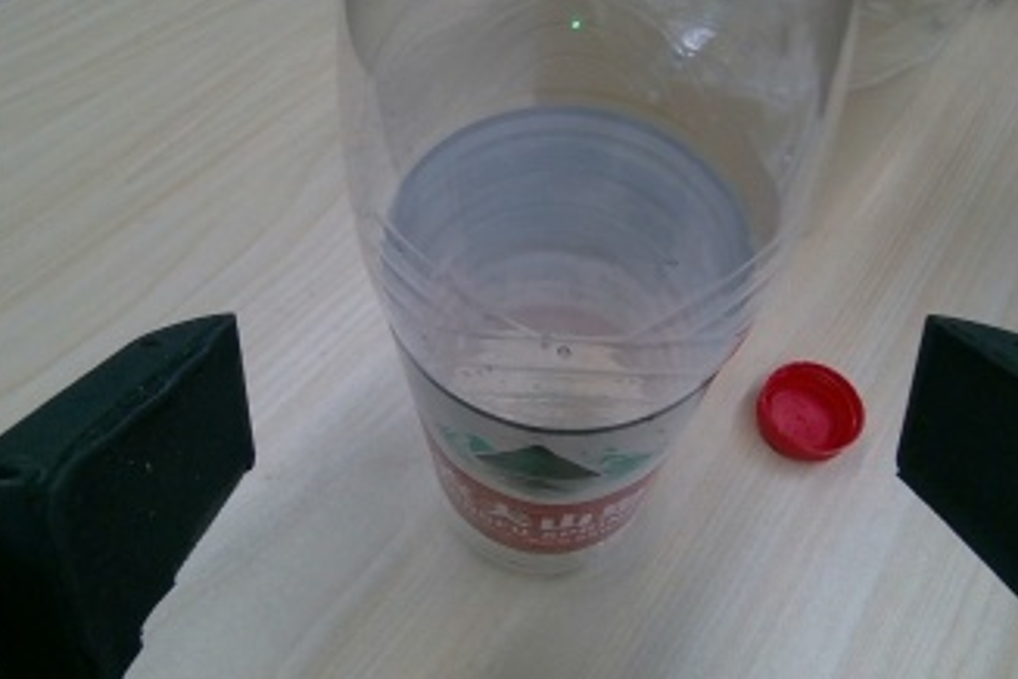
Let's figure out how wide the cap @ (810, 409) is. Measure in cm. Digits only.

3.5

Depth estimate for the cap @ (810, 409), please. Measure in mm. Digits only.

232

